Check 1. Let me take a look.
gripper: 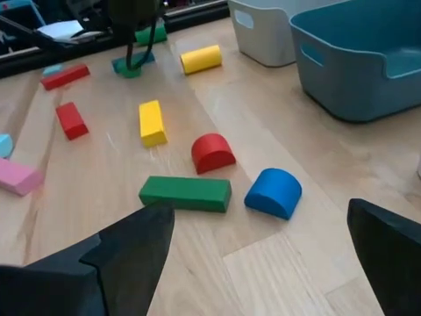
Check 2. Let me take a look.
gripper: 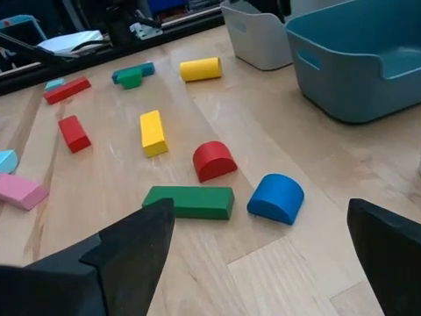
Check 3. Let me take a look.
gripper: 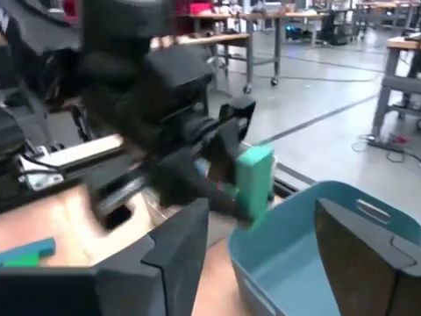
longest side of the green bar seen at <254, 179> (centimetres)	6.1
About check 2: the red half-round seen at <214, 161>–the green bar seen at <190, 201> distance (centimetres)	4.4
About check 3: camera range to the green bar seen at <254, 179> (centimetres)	20.0
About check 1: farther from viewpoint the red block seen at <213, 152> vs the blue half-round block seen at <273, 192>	red block
